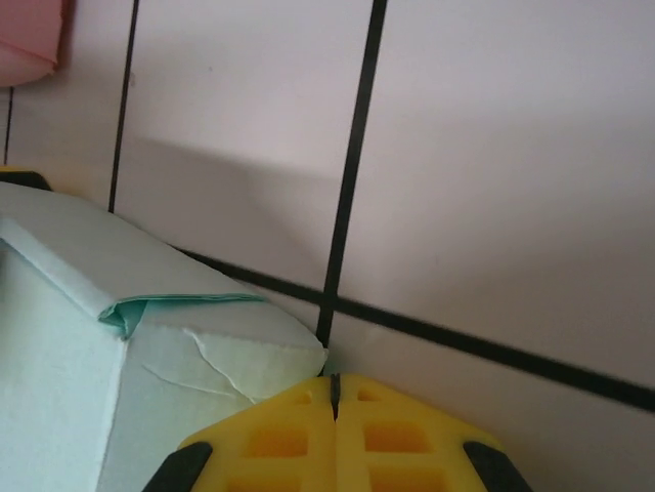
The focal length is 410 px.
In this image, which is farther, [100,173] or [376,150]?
[100,173]

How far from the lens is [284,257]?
106mm

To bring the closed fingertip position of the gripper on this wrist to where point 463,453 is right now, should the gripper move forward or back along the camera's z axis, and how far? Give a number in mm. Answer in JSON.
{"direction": "back", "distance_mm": 34}

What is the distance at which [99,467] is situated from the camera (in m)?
0.076

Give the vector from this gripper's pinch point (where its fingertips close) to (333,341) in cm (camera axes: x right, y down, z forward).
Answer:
(-0.1, -1.2, 0.5)

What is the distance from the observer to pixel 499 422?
0.078 meters

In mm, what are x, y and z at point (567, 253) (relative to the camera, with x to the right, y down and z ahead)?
(43, 1, 72)

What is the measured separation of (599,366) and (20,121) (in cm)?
24.4

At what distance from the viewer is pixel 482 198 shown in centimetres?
8.0

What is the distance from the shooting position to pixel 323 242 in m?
0.100

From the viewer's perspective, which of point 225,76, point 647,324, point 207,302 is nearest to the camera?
point 647,324

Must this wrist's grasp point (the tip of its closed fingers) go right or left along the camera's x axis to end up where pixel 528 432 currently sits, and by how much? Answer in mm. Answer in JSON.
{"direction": "right", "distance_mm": 36}

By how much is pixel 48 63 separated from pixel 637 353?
0.209 metres

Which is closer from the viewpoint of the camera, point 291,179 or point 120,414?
point 120,414

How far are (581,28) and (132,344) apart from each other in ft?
0.322

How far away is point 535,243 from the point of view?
7.5 centimetres

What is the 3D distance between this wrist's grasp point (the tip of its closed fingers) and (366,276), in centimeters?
2.9

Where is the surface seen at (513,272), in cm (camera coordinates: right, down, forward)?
(3.5, 0.4, 7.7)

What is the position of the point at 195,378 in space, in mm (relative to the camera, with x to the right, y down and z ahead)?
(-26, 25, 79)

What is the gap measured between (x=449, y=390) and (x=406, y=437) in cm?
1.7

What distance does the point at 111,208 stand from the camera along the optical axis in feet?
0.494

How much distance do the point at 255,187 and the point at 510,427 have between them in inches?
3.26

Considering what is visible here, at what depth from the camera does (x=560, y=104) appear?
73mm

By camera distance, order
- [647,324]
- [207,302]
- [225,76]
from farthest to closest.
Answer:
[225,76], [207,302], [647,324]

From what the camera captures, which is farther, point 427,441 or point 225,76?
point 225,76

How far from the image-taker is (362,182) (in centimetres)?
9.4
